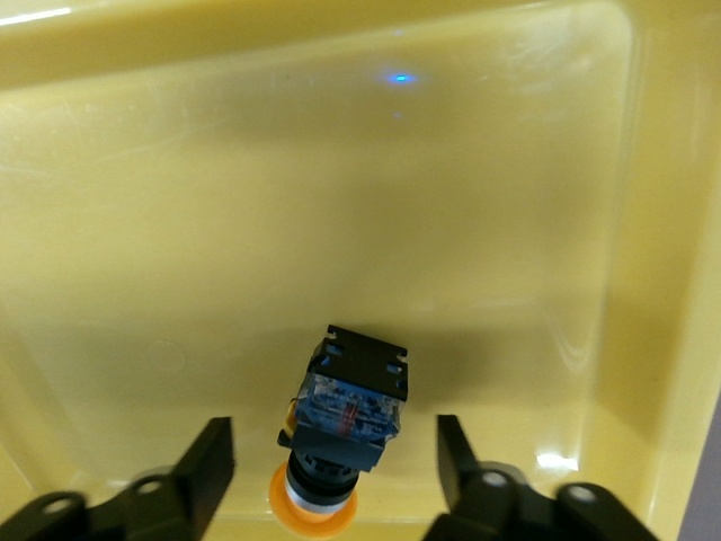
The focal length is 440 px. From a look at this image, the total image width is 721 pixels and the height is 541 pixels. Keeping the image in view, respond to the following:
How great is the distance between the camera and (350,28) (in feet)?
0.395

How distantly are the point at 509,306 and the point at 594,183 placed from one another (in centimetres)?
4.9

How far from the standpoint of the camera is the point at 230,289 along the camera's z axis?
6.51 inches

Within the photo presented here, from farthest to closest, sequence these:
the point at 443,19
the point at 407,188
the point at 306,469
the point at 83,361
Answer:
1. the point at 83,361
2. the point at 306,469
3. the point at 407,188
4. the point at 443,19

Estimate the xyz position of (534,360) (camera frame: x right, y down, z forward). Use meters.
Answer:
(0.065, 0.033, 0.165)

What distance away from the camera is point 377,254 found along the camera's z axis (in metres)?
0.152

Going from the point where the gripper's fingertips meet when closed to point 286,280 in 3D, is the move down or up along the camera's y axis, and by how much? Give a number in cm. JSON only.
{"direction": "up", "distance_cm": 5.7}

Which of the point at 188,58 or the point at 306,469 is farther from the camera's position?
the point at 306,469

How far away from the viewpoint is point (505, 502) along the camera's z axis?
101 mm

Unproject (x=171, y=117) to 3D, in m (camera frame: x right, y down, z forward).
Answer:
(-0.061, -0.049, 0.138)

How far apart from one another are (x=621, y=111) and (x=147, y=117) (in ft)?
0.471

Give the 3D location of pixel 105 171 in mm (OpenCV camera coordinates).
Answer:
(-89, -35, 149)

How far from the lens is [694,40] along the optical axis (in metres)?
0.102

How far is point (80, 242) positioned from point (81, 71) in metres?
0.063

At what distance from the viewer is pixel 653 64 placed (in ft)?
0.366

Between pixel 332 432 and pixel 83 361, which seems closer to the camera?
pixel 332 432

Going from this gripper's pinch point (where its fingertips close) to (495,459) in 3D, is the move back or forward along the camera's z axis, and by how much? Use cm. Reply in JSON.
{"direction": "forward", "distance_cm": 2.7}

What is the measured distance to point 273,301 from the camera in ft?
0.544

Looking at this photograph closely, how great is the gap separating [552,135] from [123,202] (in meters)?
0.144

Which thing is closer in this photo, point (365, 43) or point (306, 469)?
point (365, 43)

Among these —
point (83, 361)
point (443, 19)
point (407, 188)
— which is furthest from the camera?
point (83, 361)

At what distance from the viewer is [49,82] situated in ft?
0.447

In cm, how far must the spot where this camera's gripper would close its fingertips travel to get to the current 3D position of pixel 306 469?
1.8

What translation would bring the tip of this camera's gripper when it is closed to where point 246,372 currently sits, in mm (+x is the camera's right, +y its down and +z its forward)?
(-39, -18, 20)

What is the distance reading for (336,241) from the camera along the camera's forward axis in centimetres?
15.2

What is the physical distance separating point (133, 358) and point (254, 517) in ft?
0.358

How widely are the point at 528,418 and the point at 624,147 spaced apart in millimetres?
110
